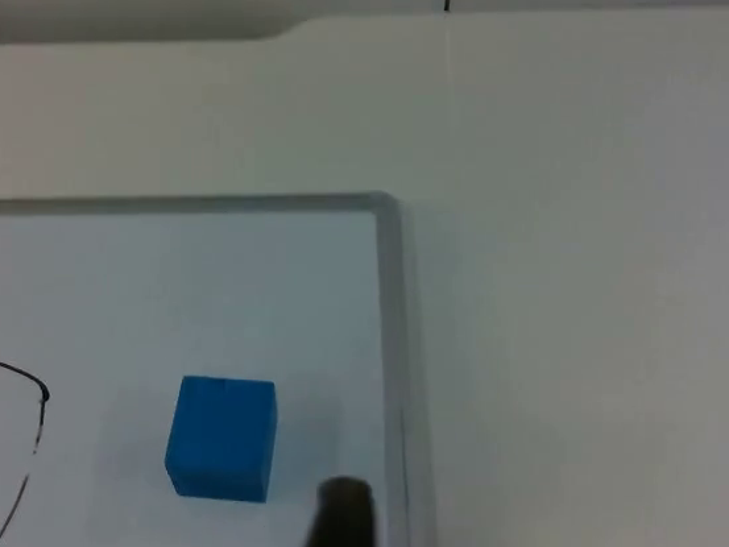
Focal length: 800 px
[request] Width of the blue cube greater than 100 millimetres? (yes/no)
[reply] no
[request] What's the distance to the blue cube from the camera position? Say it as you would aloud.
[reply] four hundred two millimetres
